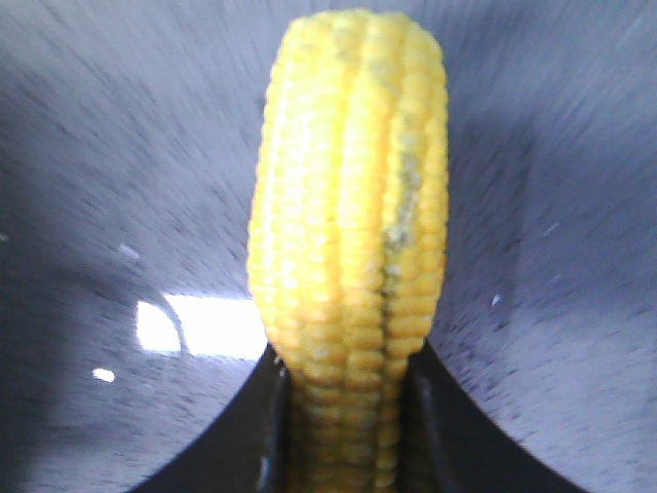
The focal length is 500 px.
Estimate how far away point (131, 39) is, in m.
0.21
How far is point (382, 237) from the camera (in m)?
0.09
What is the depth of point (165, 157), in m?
0.21
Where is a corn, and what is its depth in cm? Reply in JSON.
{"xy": [345, 264], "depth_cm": 8.8}
